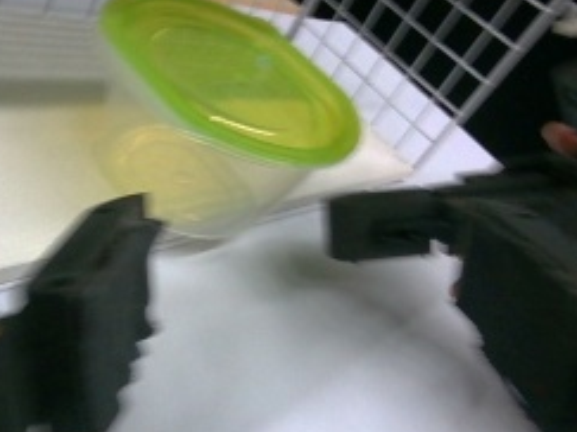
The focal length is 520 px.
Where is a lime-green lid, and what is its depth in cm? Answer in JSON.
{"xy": [226, 72], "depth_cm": 20.6}
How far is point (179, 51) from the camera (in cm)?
19.9
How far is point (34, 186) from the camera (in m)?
0.190
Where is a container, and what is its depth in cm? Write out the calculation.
Pixel: (238, 141)
Endpoints: (100, 22), (284, 193)
Apparent span = √((284 - 100)² + (193 - 22)²) = 251 px
Actual span ≈ 8.6 cm
Distance from the camera = focal length · actual span / apparent span = 520 · 8.6 / 251 = 17.8 cm
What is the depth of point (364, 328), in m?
0.244
